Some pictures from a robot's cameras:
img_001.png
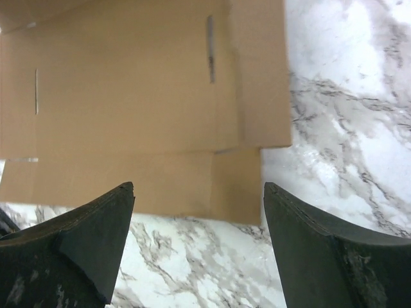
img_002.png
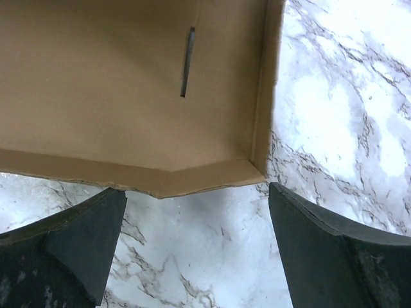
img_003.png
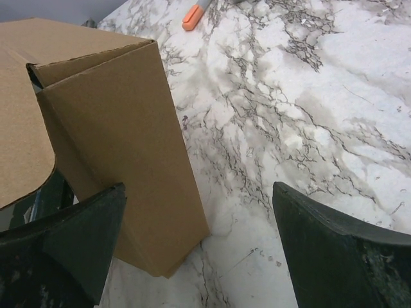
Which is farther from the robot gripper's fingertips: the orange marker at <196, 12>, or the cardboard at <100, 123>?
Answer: orange marker
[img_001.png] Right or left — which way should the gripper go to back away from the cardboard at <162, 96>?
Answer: right
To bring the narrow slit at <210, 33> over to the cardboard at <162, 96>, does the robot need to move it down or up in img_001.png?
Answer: down
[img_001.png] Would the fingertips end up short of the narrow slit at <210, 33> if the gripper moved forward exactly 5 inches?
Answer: yes
